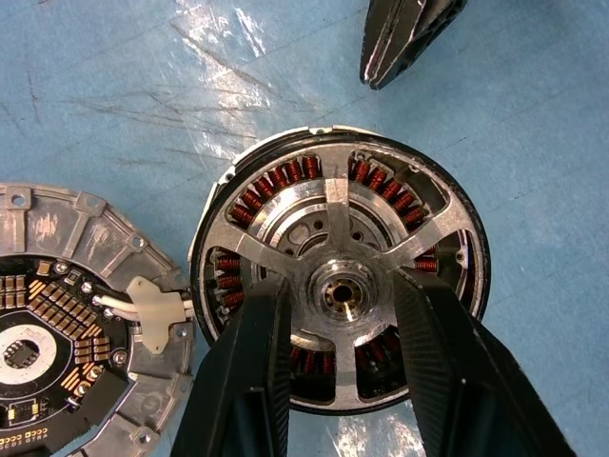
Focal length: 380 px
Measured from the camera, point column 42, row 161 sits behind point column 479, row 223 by 6.6 cm.
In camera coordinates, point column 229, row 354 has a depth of 6.7 cm.
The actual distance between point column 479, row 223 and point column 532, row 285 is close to 8.6 cm.
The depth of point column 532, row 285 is 16.0 cm.
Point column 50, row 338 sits 10.4 cm from the camera.
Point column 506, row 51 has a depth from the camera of 16.6 cm.
